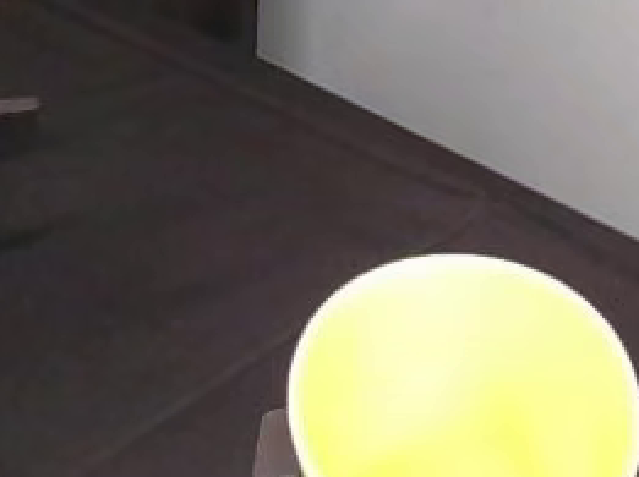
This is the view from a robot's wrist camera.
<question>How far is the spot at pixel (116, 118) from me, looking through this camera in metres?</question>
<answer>0.641 m</answer>
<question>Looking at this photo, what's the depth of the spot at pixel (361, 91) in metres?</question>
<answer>1.053 m</answer>
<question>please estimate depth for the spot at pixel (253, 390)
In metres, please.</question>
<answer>0.441 m</answer>
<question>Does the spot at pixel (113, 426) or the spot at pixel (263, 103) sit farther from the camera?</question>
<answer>the spot at pixel (263, 103)</answer>
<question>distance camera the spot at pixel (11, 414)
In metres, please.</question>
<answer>0.422 m</answer>
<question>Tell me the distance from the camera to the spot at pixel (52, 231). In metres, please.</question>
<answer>0.534 m</answer>
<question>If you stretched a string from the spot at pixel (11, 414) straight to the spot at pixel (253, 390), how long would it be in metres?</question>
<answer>0.101 m</answer>
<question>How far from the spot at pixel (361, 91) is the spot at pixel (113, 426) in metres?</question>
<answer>0.690 m</answer>
